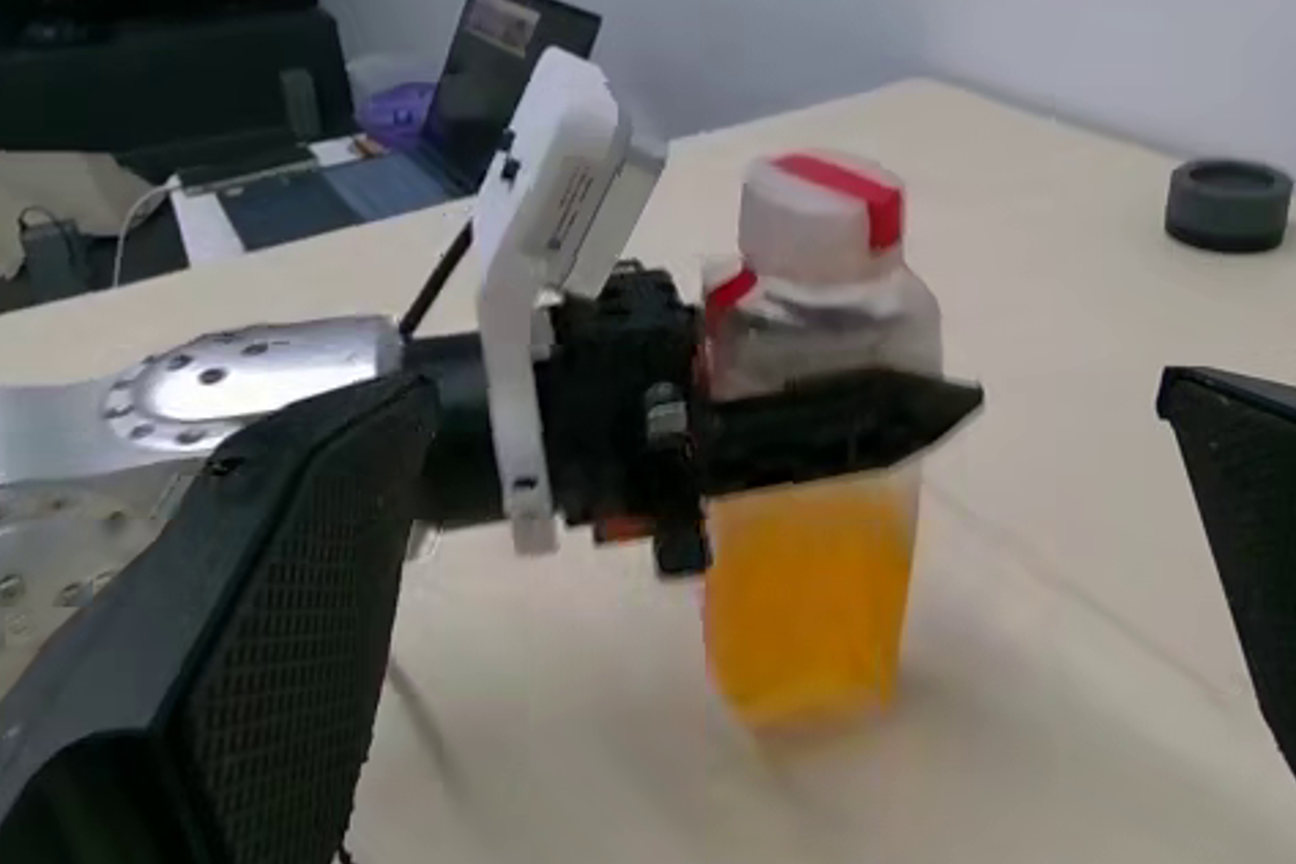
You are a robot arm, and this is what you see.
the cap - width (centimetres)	3.8
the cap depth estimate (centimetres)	24.1
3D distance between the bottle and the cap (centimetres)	12.1
